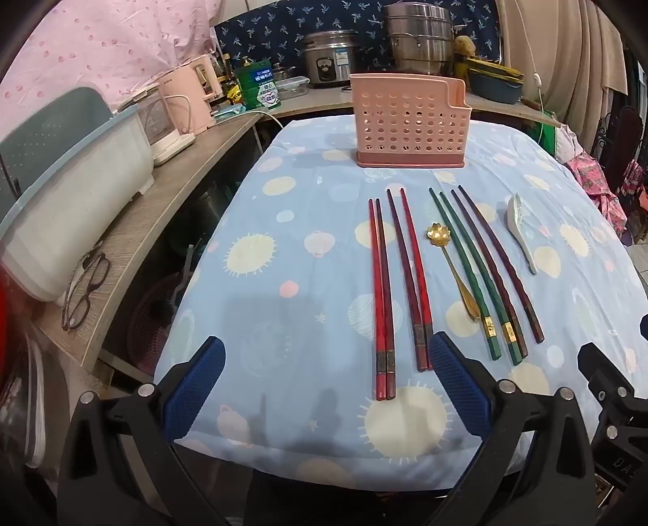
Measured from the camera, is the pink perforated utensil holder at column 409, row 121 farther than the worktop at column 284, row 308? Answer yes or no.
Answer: Yes
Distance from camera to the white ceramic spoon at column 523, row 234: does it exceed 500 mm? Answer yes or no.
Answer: No
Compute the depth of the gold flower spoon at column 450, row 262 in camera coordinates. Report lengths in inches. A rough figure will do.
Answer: The depth is 9 in.
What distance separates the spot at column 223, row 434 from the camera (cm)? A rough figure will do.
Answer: Somewhere near 16 cm.
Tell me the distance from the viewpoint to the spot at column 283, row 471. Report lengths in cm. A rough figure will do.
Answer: It's 15 cm away.
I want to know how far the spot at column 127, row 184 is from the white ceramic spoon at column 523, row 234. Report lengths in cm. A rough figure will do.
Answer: approx 63 cm
